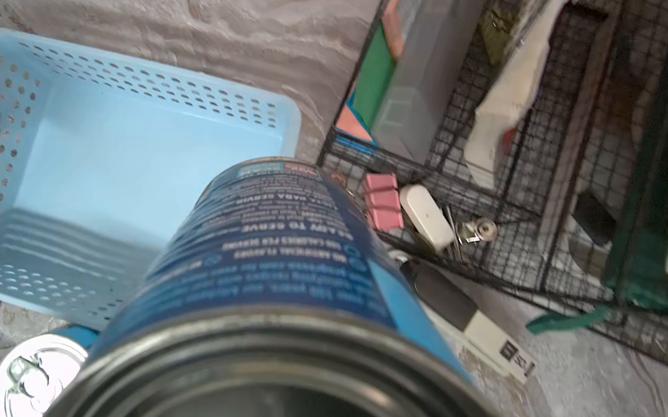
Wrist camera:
Given 0.1 meters, is point <404, 3> nearer the camera than that?
A: Yes
B: No
=> B: No
Given 0.2 meters, is point <332, 8> nearer the camera than that?
A: Yes
B: No
=> B: No
Given 0.37 meters, is point <658, 159> nearer the camera than that?
A: Yes
B: No
=> A: Yes
